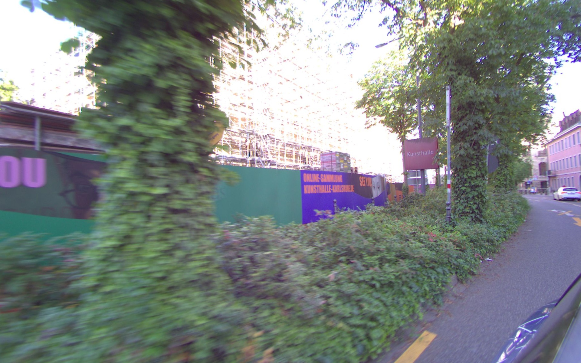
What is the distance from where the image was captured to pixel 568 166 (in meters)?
57.3

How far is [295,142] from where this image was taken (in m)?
28.5

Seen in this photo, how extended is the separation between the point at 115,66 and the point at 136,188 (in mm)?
705

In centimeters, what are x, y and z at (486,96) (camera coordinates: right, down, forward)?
(544, -215, 820)

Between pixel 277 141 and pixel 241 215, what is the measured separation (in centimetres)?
2022

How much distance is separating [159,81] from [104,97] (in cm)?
37

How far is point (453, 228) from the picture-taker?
656 cm

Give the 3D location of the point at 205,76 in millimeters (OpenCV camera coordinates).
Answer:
(-587, -704, 2173)

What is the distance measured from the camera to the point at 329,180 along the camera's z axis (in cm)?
940

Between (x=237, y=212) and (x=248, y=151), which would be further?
(x=248, y=151)

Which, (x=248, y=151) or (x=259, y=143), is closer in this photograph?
(x=259, y=143)

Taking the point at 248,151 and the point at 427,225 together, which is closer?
the point at 427,225

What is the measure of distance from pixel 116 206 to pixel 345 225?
20.1 feet

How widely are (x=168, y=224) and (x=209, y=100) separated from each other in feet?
11.2

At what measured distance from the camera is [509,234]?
26.6ft

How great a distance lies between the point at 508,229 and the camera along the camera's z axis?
8.30 metres

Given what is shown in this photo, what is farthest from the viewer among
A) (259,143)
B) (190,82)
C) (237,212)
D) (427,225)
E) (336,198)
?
(259,143)

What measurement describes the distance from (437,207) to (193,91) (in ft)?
32.9

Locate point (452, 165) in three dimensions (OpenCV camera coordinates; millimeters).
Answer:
(4581, -346, 8304)

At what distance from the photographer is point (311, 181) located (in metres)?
8.69

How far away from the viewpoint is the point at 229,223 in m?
6.24

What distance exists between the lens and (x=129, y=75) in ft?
6.27

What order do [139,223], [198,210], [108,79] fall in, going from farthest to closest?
[198,210]
[139,223]
[108,79]
